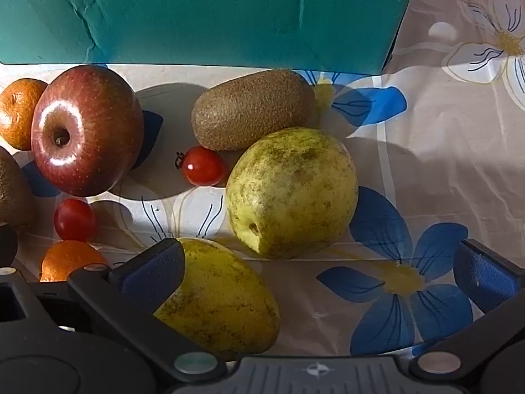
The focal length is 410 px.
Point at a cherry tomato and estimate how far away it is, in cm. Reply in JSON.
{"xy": [202, 165], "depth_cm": 21.1}
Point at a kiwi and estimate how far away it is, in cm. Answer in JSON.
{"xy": [250, 108], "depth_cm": 19.7}
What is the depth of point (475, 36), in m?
0.27
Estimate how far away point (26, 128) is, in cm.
19.6
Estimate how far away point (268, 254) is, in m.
0.18
